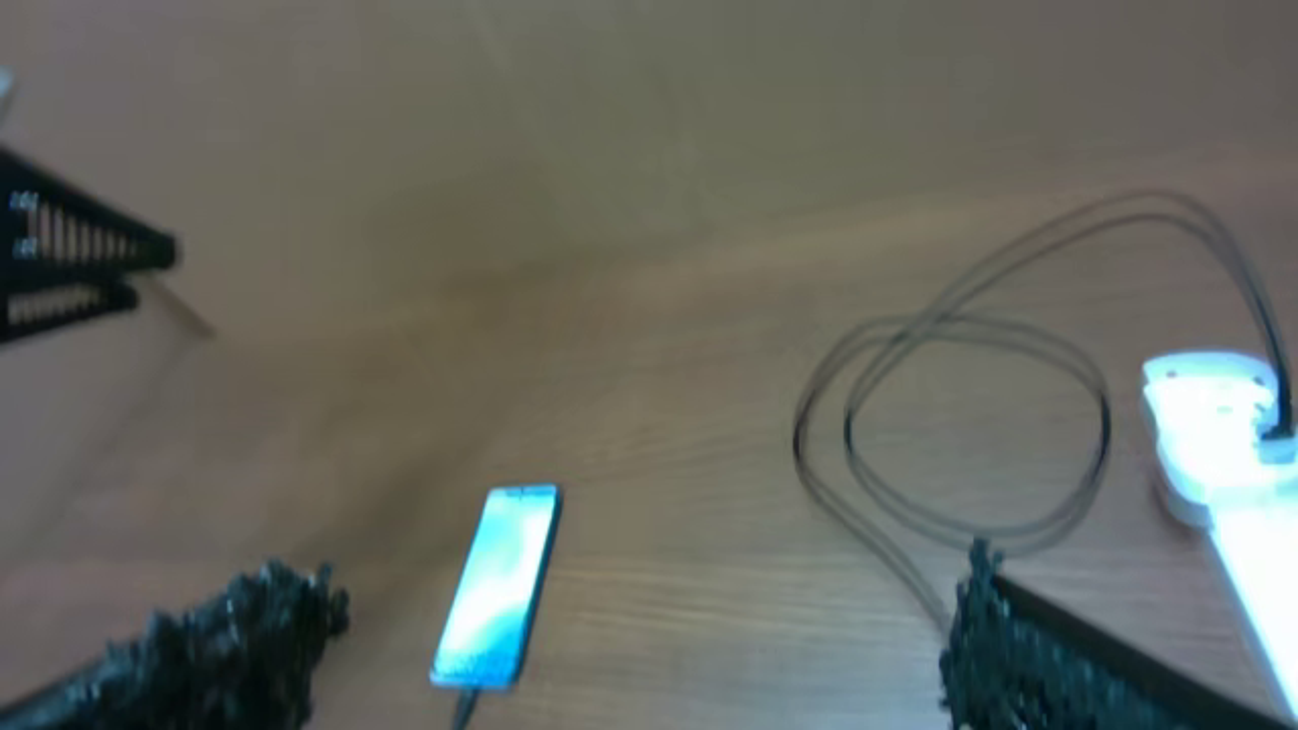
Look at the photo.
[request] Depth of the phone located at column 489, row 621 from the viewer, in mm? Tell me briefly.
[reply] 508mm.
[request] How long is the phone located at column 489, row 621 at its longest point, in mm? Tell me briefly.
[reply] Roughly 166mm at its longest.
